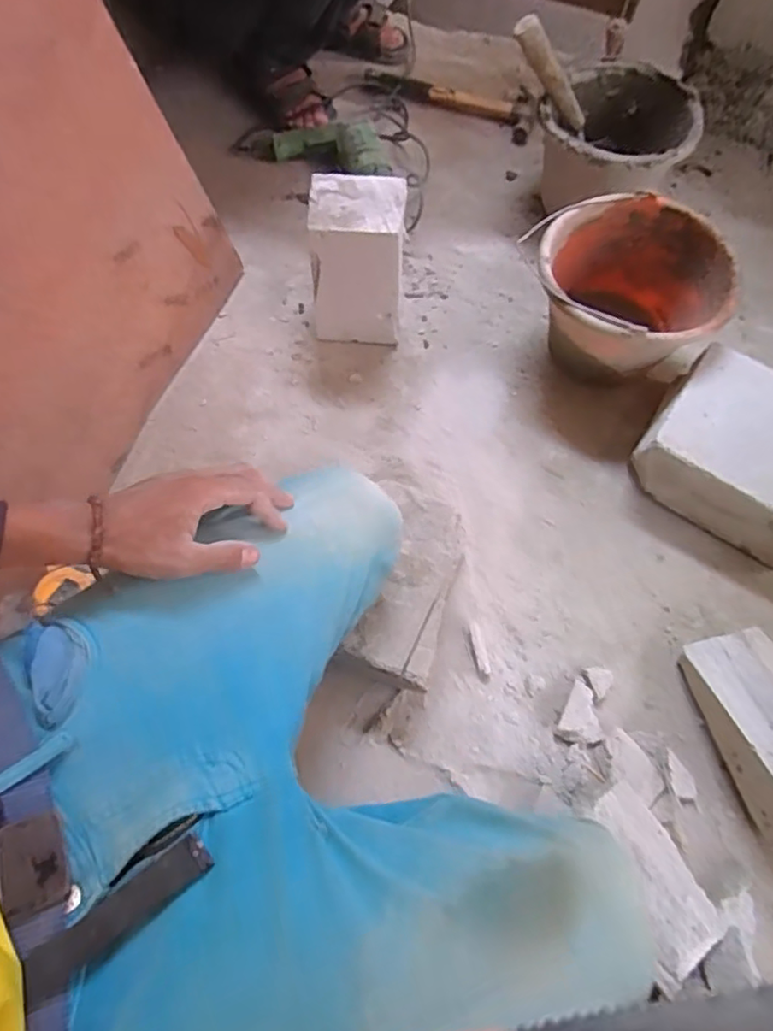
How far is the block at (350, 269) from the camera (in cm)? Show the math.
Opposite edges: (359, 176), (349, 342)
True span parallel to the image plane ≈ 22.8 cm
Span in pixels = √((359 - 349)² + (342 - 176)²) = 166 px
Focal length ≈ 610 px
Distance = focal length · true span / span in pixels = 610 · 22.8 / 166 = 83.8 cm
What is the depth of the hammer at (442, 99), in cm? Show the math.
Opposite edges: (366, 70), (530, 131)
True span parallel to the image plane ≈ 32.5 cm
Span in pixels = √((530 - 366)² + (131 - 70)²) = 175 px
Distance = focal length · true span / span in pixels = 610 · 32.5 / 175 = 113.3 cm
